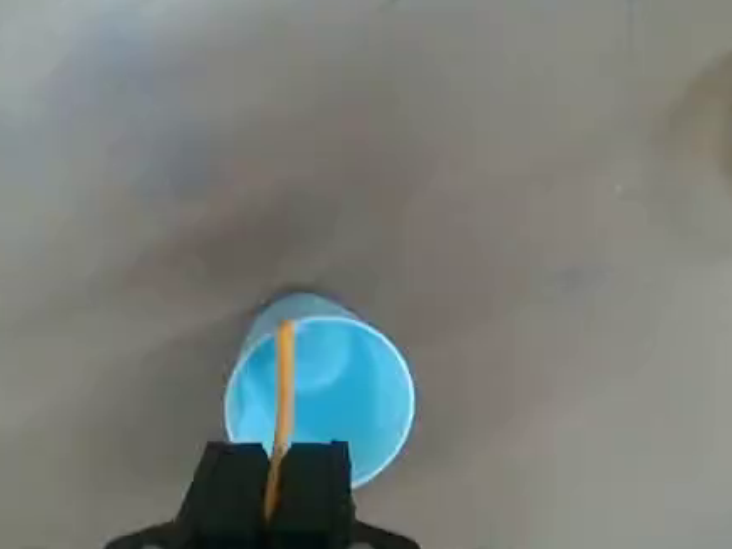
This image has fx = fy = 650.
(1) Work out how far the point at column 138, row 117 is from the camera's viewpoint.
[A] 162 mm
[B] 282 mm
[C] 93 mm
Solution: [B]
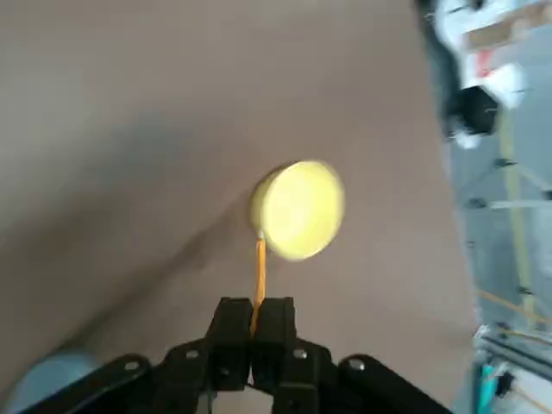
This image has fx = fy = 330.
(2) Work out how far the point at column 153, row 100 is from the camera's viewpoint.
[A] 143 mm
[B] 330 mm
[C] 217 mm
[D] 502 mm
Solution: [B]
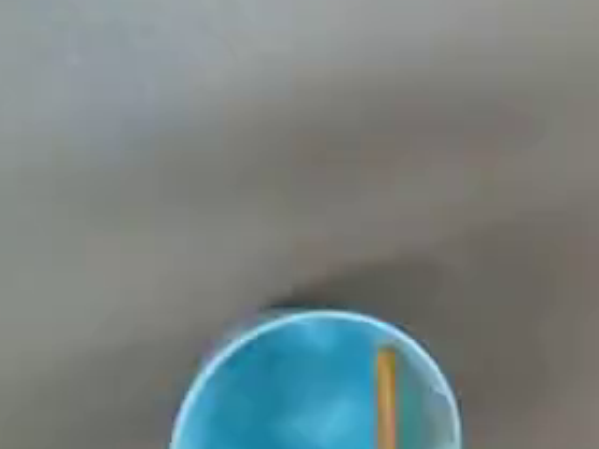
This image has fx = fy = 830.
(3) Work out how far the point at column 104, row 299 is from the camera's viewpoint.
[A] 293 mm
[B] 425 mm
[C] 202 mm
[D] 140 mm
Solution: [A]
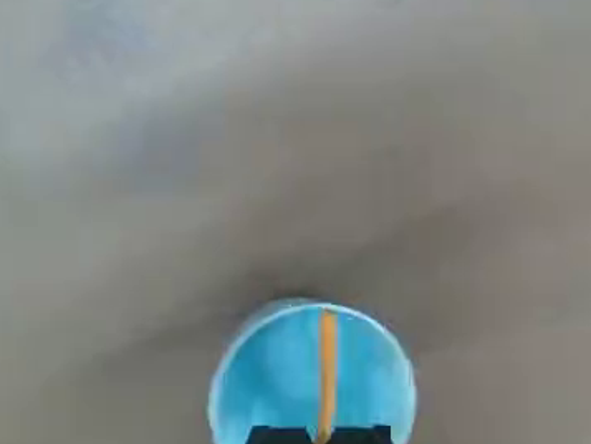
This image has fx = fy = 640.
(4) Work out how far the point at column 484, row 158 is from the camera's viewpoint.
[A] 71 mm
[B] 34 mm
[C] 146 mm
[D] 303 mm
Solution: [D]
